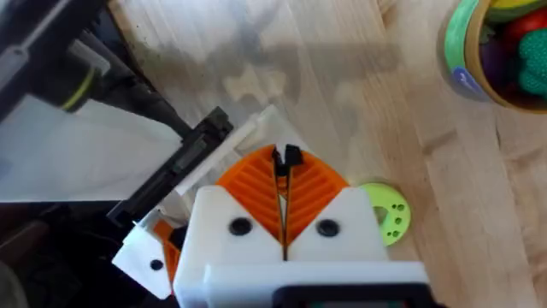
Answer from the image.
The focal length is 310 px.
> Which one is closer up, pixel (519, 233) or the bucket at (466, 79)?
The bucket at (466, 79).
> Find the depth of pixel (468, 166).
Around 0.415 m.
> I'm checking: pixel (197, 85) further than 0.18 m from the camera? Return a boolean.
True
